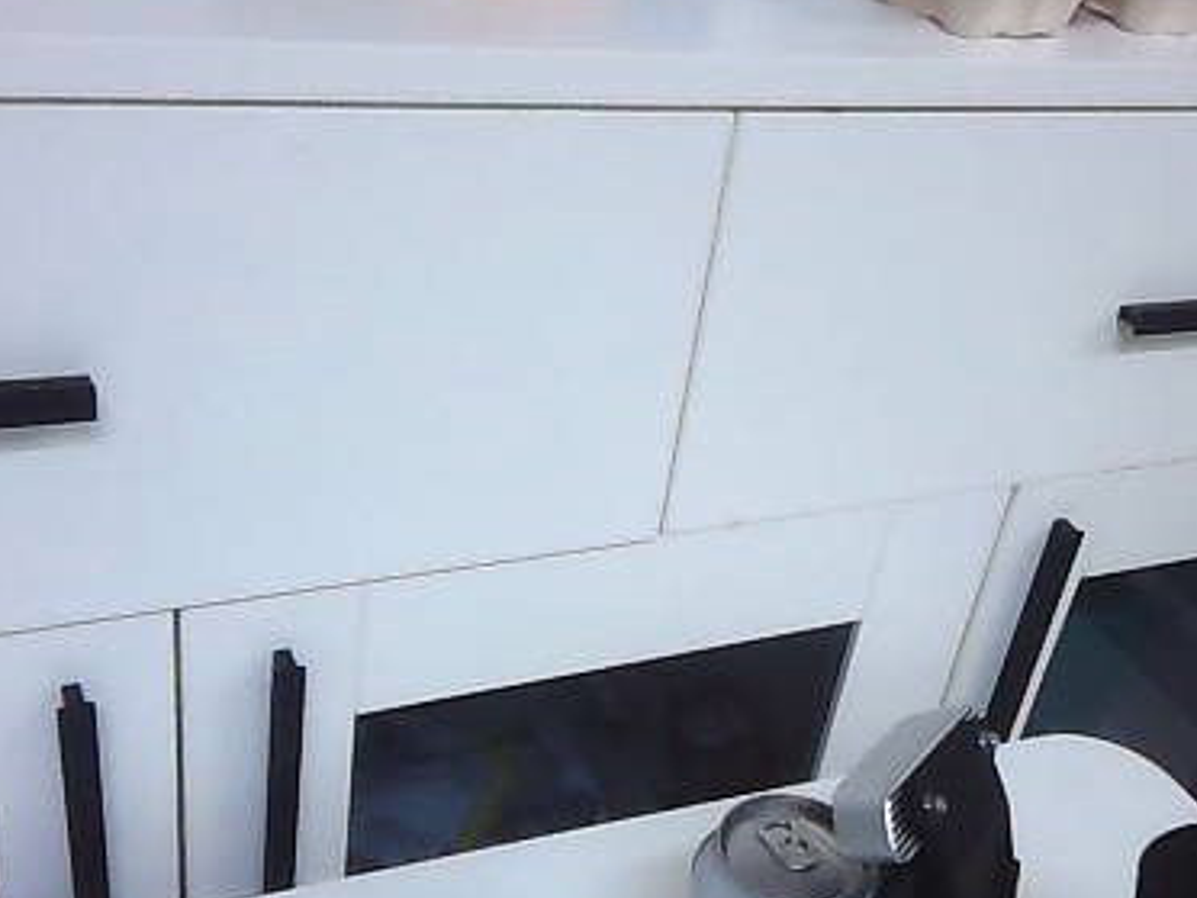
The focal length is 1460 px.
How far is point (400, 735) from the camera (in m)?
0.637
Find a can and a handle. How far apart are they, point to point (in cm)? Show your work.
Can: pixel (780, 893), depth ≈ 46.7 cm
Handle: pixel (30, 400), depth ≈ 46.3 cm
Gap in the image plane ≈ 28.4 cm
Depth gap = 46.7 - 46.3 = 0.4 cm
Straight-line distance = √(gap in the image plane² + depth gap²) = √(28.4² + 0.4²) = 28.4 cm
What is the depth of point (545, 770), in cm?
69.3
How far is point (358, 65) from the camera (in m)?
0.463
